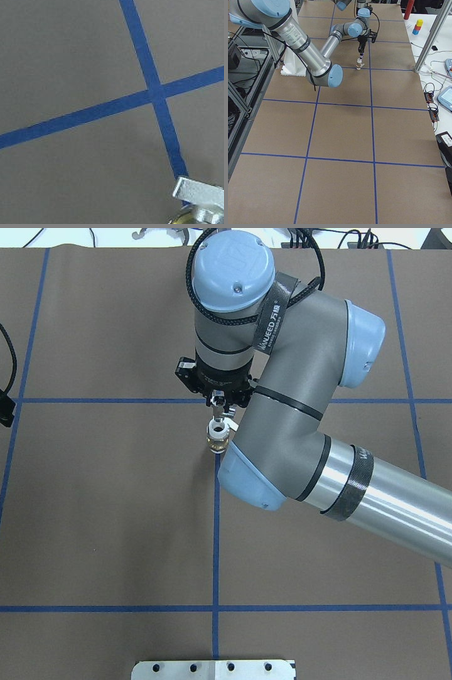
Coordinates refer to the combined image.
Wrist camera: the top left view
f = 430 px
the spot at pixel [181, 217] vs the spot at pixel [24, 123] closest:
The spot at pixel [181, 217]
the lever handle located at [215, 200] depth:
25.0 cm
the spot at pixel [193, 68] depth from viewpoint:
30.1 cm
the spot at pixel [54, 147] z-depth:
32.2 cm
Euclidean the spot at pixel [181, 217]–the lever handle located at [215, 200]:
3.1 cm
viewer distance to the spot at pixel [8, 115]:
32.8 cm
